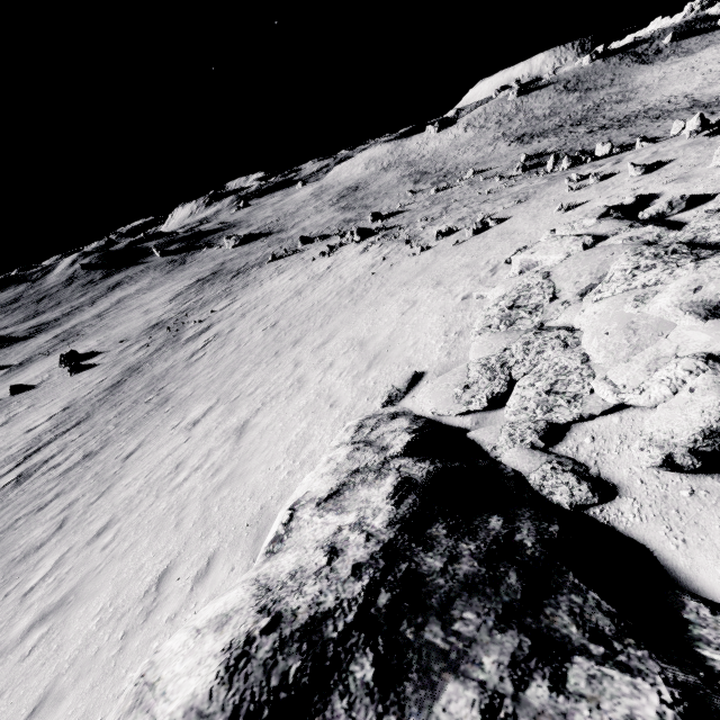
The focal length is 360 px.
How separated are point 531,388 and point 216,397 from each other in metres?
11.8

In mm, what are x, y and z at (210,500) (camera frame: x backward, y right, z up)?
(-7906, -3274, -3076)

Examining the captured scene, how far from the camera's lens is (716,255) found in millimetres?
4578

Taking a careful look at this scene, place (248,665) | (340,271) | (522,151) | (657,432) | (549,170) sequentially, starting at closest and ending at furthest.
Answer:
1. (248,665)
2. (657,432)
3. (340,271)
4. (549,170)
5. (522,151)

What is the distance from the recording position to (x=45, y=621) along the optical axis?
7.36 meters

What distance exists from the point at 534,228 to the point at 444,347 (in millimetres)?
5910

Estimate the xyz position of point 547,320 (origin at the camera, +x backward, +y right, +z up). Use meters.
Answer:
(-6.00, 3.12, 0.67)

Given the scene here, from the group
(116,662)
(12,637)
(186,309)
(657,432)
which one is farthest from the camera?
(186,309)

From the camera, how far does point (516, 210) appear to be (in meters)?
14.0

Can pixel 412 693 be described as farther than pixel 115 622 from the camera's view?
No

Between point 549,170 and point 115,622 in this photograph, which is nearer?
point 115,622

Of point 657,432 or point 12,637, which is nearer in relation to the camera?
point 657,432

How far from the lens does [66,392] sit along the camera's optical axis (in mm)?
24688

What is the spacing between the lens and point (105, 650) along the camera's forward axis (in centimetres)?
583

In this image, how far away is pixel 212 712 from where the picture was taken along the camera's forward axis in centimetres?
207

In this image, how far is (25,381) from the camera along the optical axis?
34.6m

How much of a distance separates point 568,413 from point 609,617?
231 cm

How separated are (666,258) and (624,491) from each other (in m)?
3.60

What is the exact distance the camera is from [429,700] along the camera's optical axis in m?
1.95

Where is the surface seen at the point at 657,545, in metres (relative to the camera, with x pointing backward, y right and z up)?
(-2.82, 2.33, -1.45)

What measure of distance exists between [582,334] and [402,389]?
3.15 metres

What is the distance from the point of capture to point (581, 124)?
60406mm

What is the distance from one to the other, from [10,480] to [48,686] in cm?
1382
